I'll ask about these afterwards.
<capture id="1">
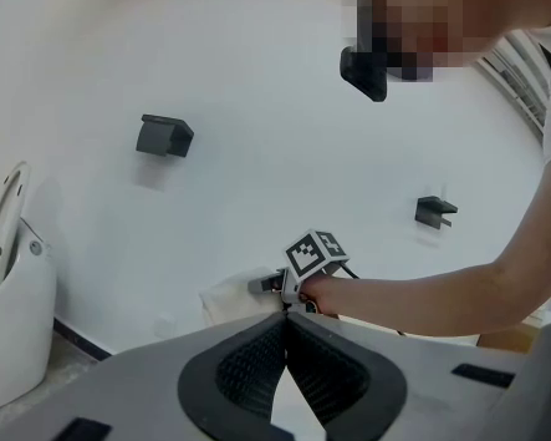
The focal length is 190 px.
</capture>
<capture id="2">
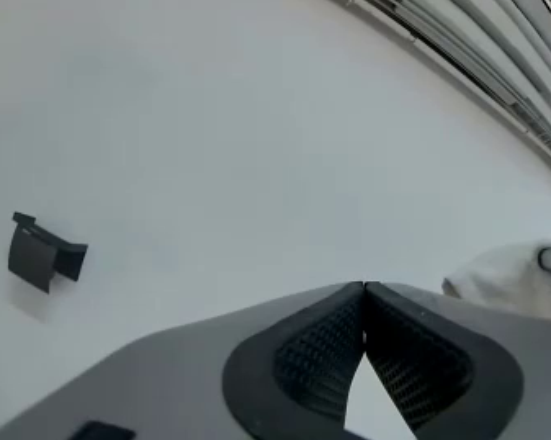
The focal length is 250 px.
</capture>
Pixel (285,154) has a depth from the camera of 0.891 metres.
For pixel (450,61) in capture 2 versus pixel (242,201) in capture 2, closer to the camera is pixel (242,201) in capture 2.
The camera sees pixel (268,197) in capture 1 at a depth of 0.707 metres.
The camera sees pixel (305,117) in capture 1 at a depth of 0.728 metres.
